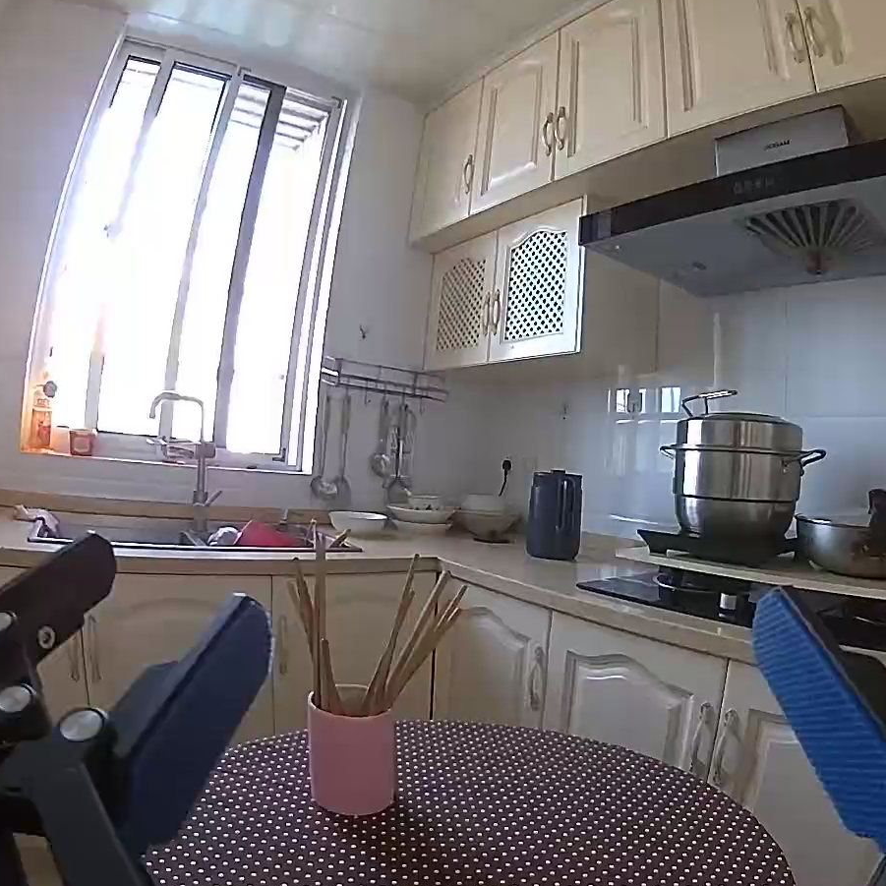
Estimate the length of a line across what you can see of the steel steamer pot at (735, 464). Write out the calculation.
True size ≈ 26.7 cm
Edges: (701, 536), (761, 414)
Apparent size = √((761 - 701)² + (536 - 414)²) = 136 px
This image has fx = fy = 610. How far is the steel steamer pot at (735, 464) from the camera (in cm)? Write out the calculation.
Distance from the camera = focal length · true size / apparent size = 610 · 26.7 / 136 = 119.8 cm
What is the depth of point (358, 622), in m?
1.309
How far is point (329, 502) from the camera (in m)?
1.845
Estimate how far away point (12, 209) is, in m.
1.172
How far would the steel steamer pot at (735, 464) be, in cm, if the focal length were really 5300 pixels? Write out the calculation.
Distance from the camera = focal length · true size / apparent size = 5300 · 26.7 / 136 = 1040.5 cm
